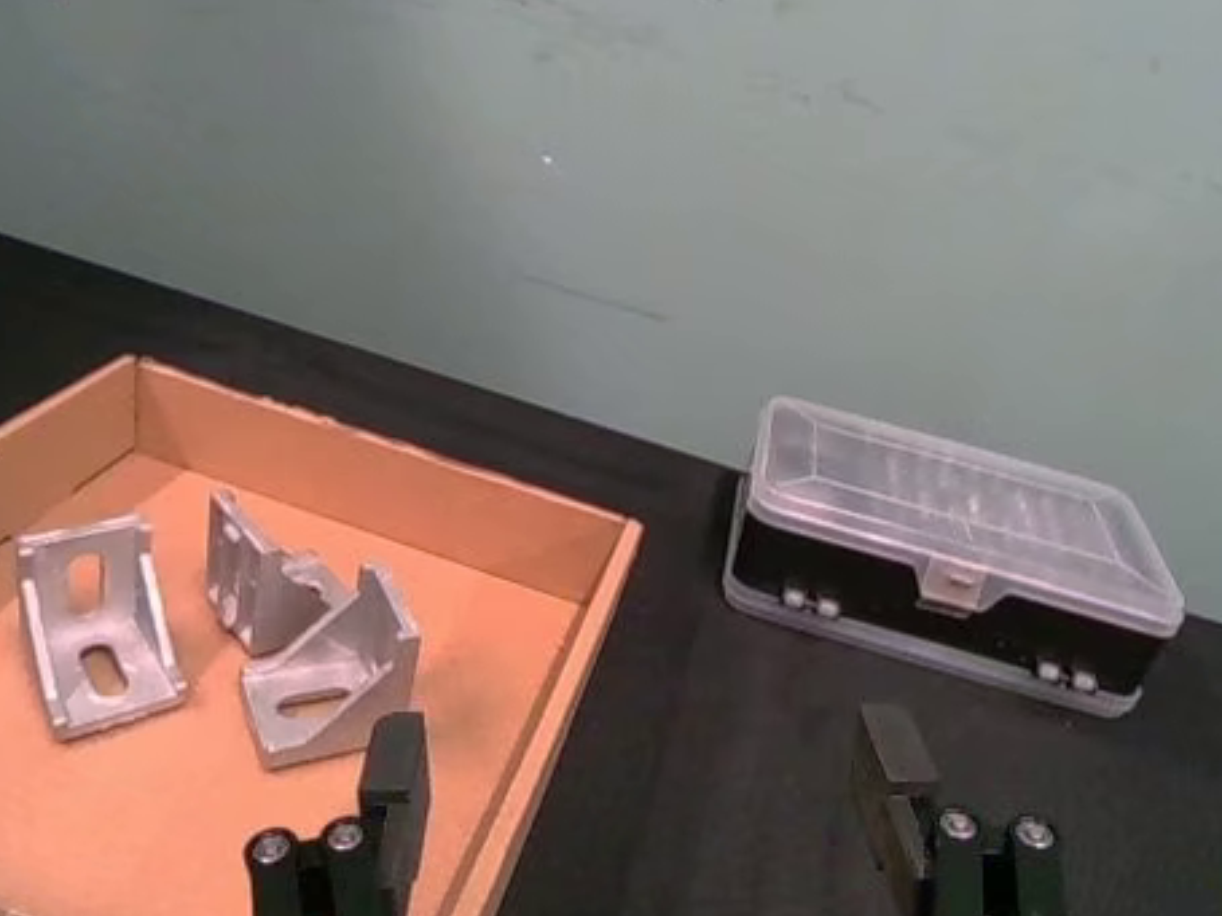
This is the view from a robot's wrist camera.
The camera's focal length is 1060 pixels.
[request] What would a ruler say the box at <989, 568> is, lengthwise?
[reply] around 15.8 centimeters
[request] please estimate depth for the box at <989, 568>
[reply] around 36.6 centimeters
